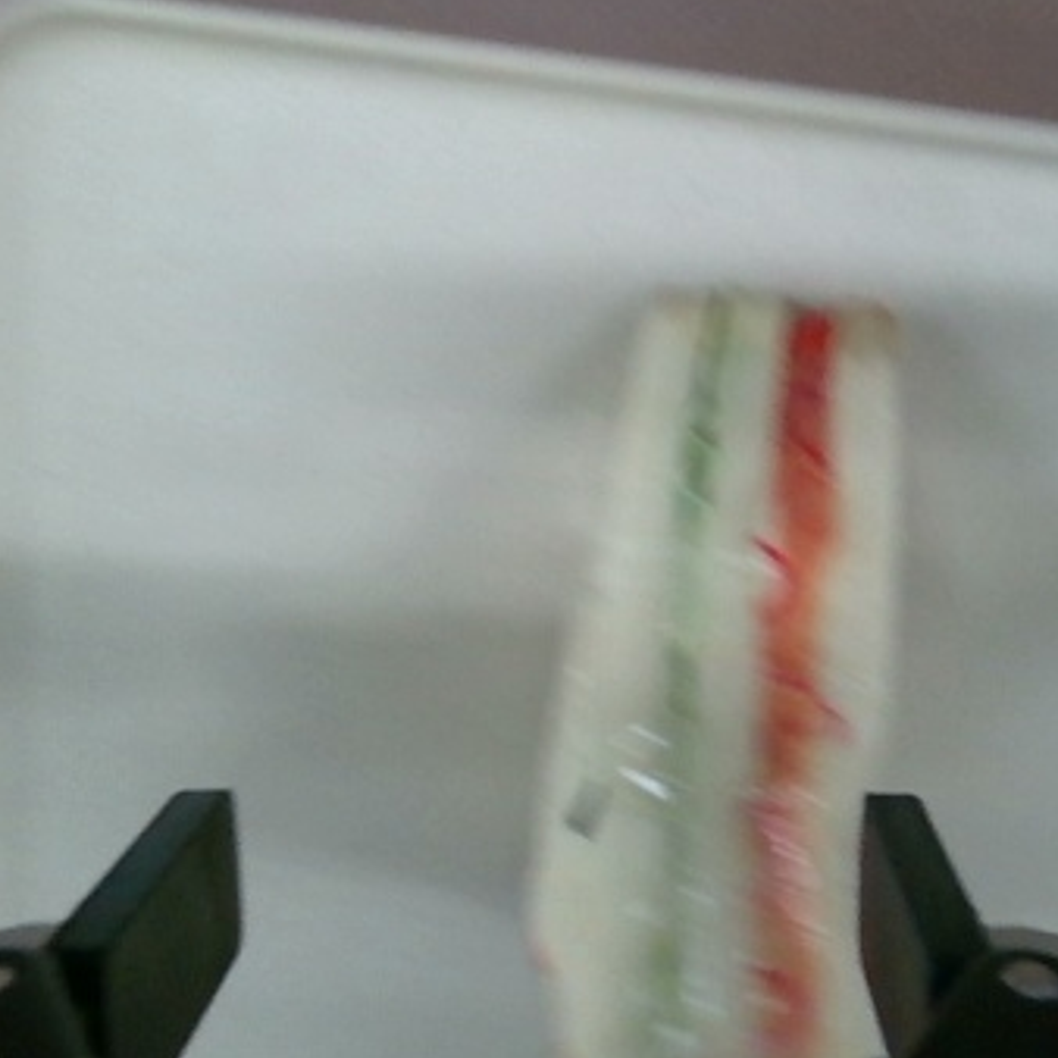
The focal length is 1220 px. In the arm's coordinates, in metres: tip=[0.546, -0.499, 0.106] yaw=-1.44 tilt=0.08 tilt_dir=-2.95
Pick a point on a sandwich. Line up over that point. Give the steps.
Sandwich: at (730, 702)
Where the gripper would land: (577, 640)
Gap right in the image ≈ 0.027 m
Gap up in the image ≈ -0.005 m
Image right, in the arm's axes = (cos(yaw), sin(yaw)) = (cos(-1.44), sin(-1.44)) = (0.130, -0.991)
Image up, in the arm's axes = (-sin(yaw), cos(yaw)) = (0.991, 0.130)
Move = gap right * image right + gap up * image up = 0.027 * (0.130, -0.991) + (-0.005) * (0.991, 0.130) = (-0.001, -0.027) m
Target = tip + move = (0.546, -0.499) + (-0.001, -0.027) = (0.545, -0.526) m
Distance to move = sqrt((-0.001)^2 + (-0.027)^2) = 0.027 m
Lined up to begin with (within 0.02 m)? 0.027 >= 0.02, so no
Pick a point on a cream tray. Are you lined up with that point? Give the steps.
Cream tray: at (205, 421)
Where the gripper would land: (577, 640)
Gap right in the image ≈ -0.079 m
Gap up in the image ≈ 0.034 m
Image right, in the arm's axes = (cos(yaw), sin(yaw)) = (cos(-1.44), sin(-1.44)) = (0.130, -0.991)
Image up, in the arm's axes = (-sin(yaw), cos(yaw)) = (0.991, 0.130)
Move = gap right * image right + gap up * image up = -0.079 * (0.130, -0.991) + 0.034 * (0.991, 0.130) = (0.023, 0.083) m
Target = tip + move = (0.546, -0.499) + (0.023, 0.083) = (0.569, -0.416) m
Distance to move = sqrt(0.023^2 + 0.083^2) = 0.086 m
Lined up (within 0.02 m)? 0.086 >= 0.02, so no
